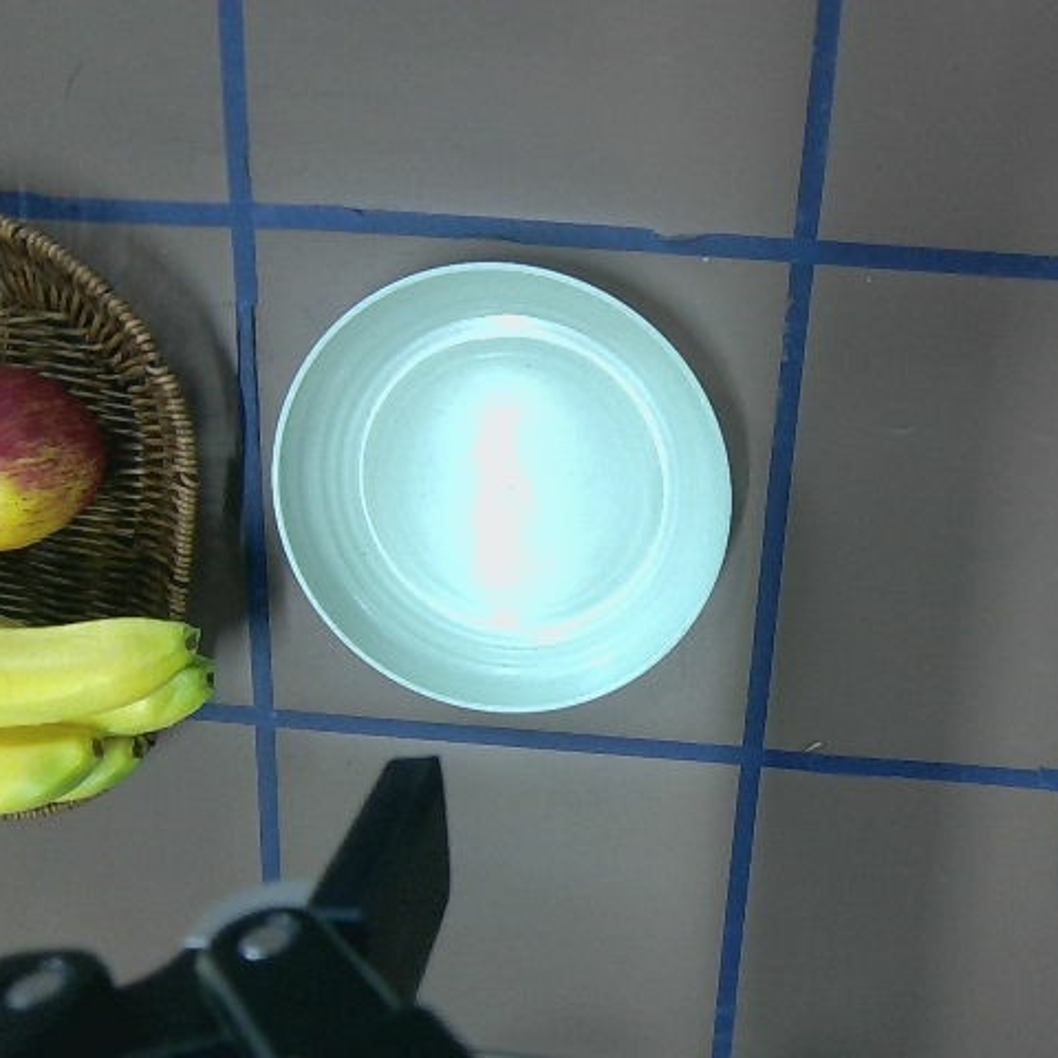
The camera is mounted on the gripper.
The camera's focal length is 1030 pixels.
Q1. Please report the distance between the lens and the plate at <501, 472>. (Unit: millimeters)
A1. 454

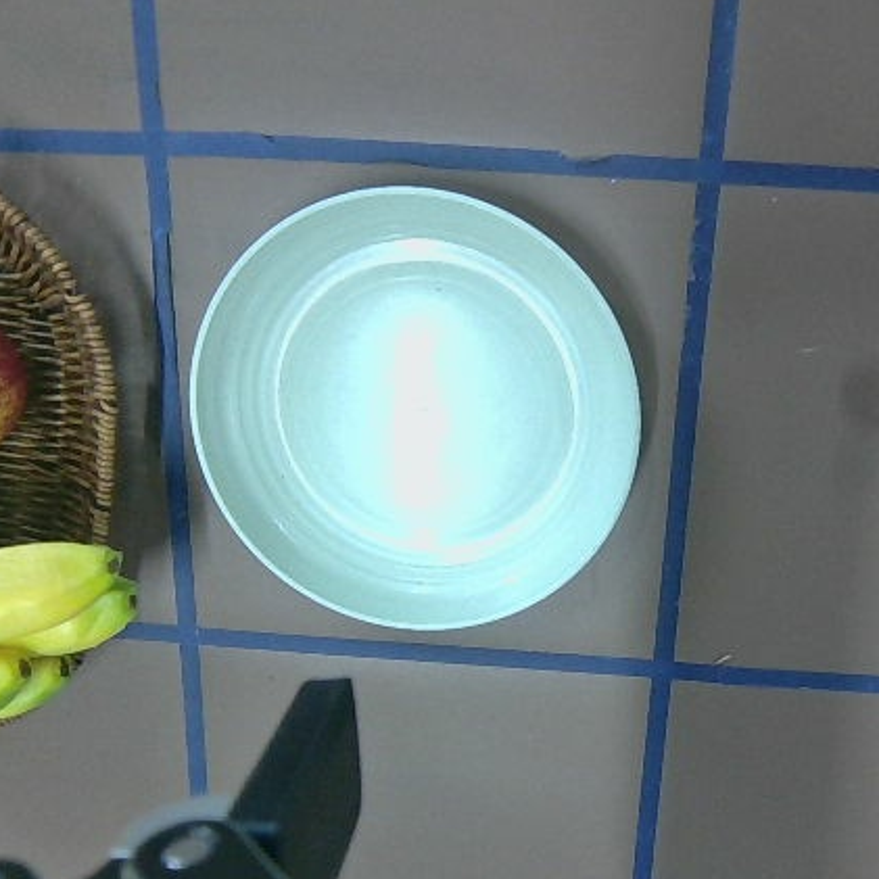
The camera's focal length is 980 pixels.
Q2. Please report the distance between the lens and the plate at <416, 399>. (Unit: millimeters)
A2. 438

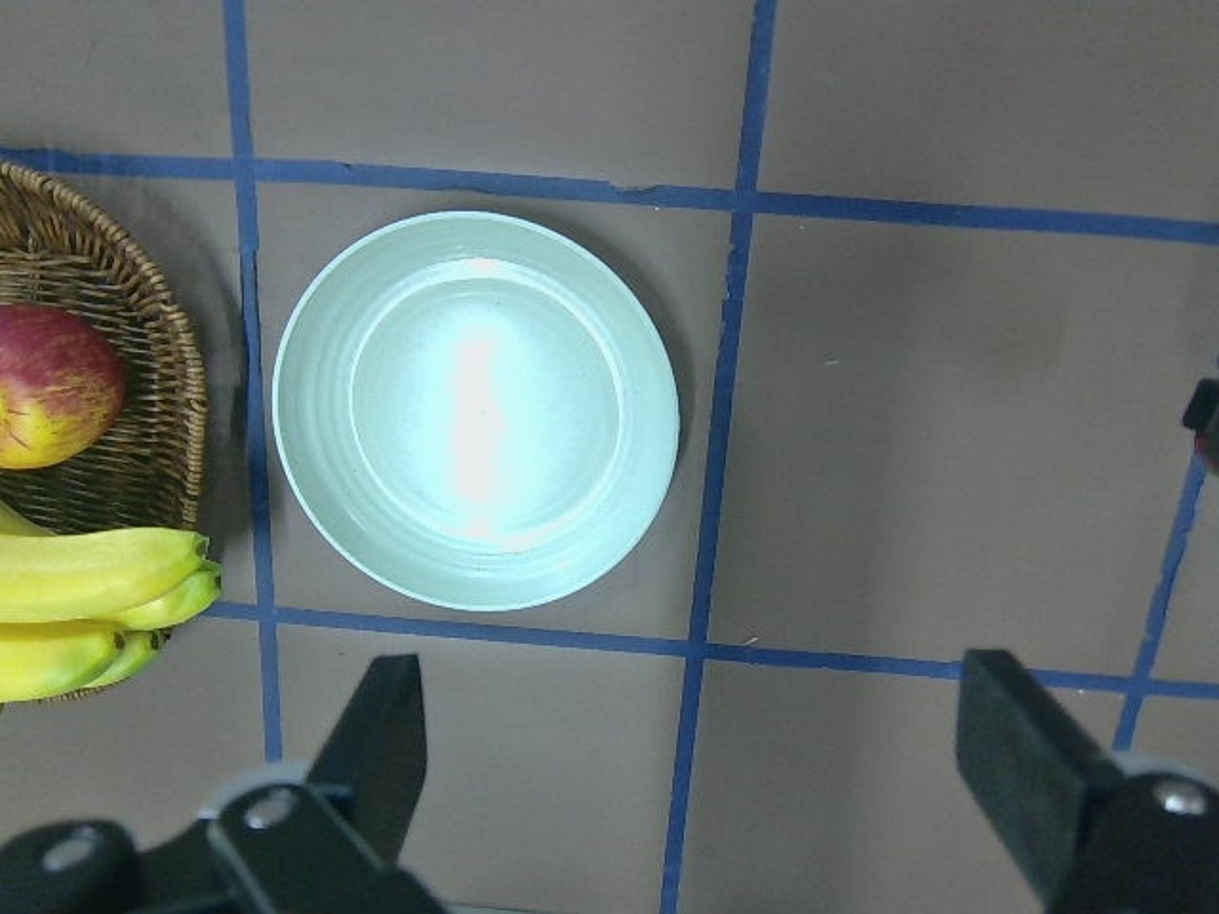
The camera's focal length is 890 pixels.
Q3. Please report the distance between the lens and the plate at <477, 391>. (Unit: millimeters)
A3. 441

